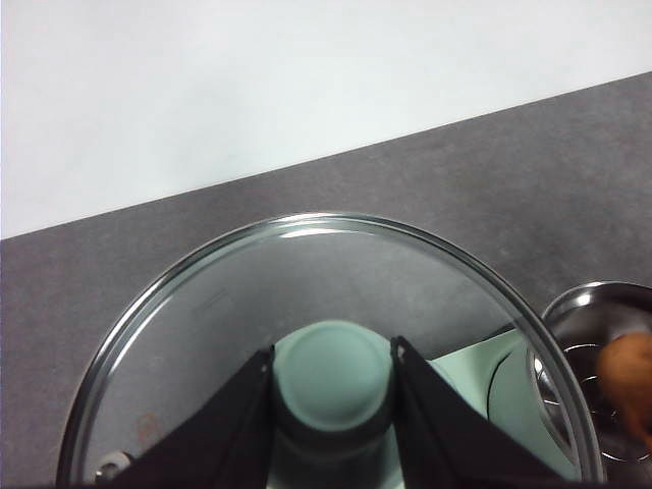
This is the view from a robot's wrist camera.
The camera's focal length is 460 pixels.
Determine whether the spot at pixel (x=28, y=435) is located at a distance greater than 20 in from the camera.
No.
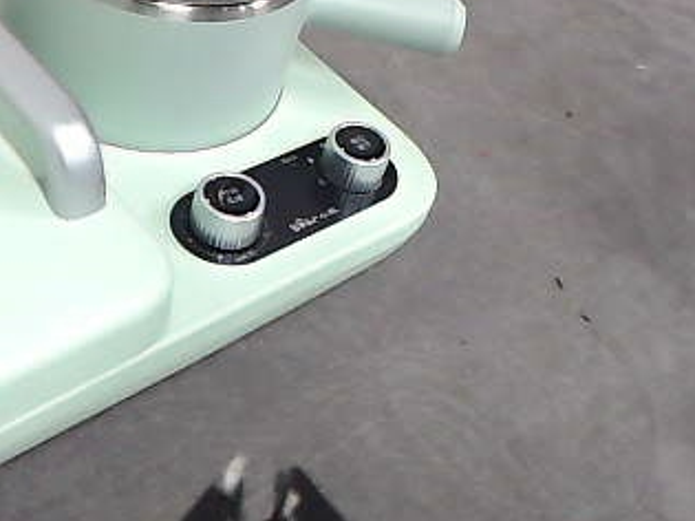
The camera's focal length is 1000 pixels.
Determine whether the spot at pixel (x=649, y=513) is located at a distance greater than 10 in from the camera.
Yes.
